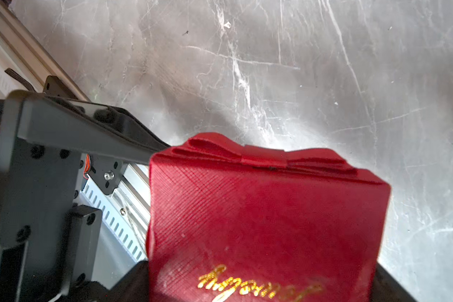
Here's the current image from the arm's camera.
Straight-line range from the fingertips to the lid @ (266, 215): 1.1 inches.
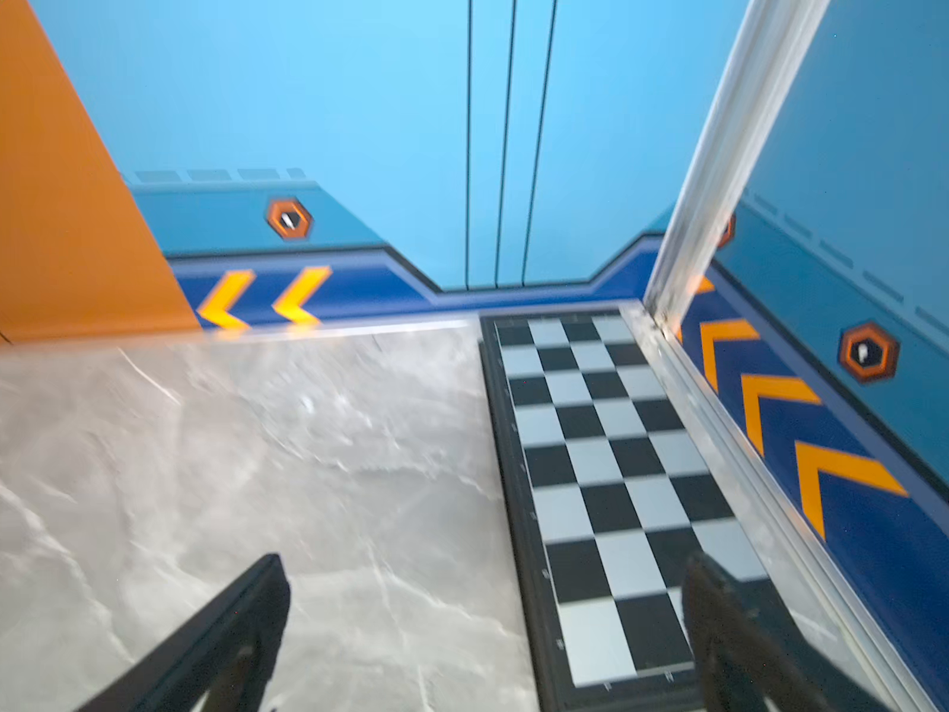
Straight-line range from the fingertips to the chessboard @ (598, 469): 9.2 inches.
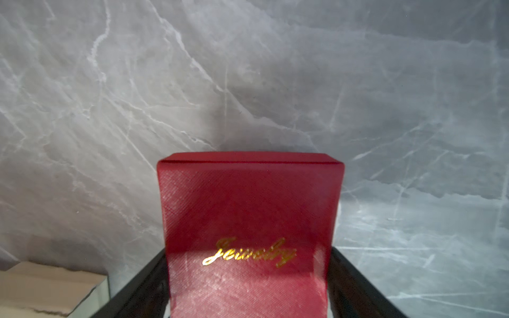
Straight-line range from the fingertips to the lid @ (248, 214): 1.2 inches.
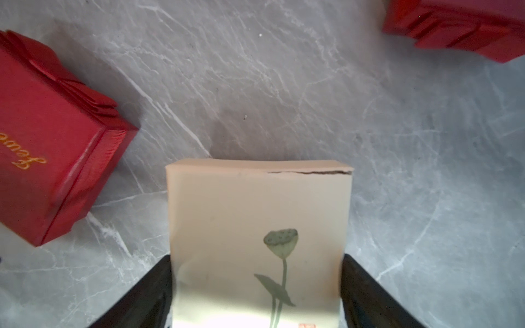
Straight-line range from the fingertips to the lift-off lid jewelry box @ (256, 216): 1.1 inches.
